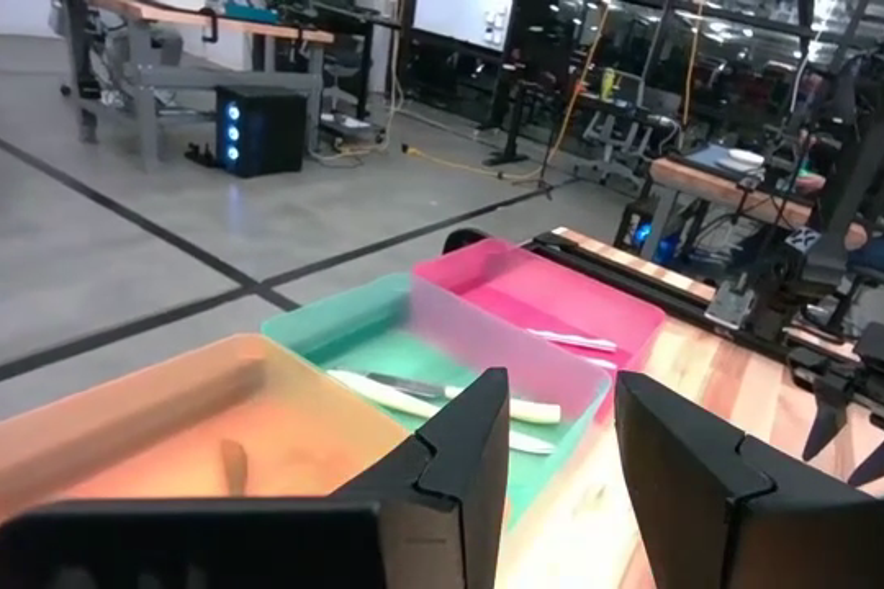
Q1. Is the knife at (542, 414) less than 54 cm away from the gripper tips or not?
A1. yep

